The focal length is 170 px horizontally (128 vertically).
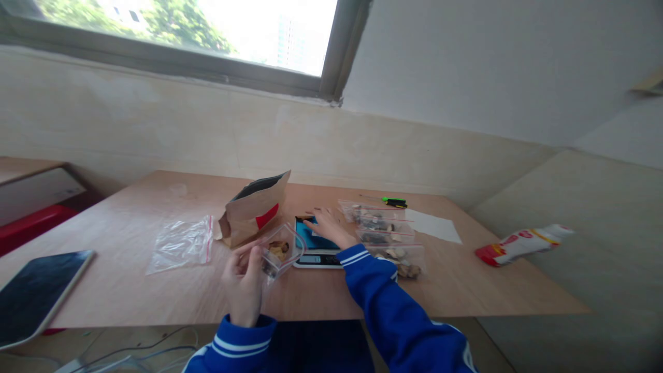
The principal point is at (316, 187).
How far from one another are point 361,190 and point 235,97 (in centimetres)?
60.3

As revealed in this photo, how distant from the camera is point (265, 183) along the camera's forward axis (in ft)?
0.957

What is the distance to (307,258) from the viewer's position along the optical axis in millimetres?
375

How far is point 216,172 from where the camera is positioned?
0.600 meters

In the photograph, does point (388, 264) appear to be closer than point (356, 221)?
Yes

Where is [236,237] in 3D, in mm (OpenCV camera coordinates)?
(-174, 144, 361)

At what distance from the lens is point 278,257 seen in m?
0.318

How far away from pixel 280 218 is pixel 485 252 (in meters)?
0.591

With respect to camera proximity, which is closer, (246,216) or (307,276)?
(246,216)

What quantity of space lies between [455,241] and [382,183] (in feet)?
1.166

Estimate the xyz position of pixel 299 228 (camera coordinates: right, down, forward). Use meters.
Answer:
(-0.044, 0.143, 0.438)

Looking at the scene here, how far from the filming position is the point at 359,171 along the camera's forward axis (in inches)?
25.51

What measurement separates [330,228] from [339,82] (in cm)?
50.4

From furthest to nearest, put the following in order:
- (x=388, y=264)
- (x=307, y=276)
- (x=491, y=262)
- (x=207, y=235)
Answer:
(x=491, y=262), (x=207, y=235), (x=307, y=276), (x=388, y=264)

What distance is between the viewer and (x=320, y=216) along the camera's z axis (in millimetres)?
393

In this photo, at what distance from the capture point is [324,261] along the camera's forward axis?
382 mm

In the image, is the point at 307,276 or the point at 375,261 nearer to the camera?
the point at 375,261

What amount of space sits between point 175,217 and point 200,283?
236mm

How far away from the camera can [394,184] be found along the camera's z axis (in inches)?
29.04

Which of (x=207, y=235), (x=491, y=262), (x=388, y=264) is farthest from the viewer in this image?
(x=491, y=262)

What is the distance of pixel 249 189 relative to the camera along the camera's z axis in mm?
274

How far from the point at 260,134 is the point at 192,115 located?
7.29 inches

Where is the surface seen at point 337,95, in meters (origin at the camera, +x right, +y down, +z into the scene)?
(0.057, -0.345, 0.462)
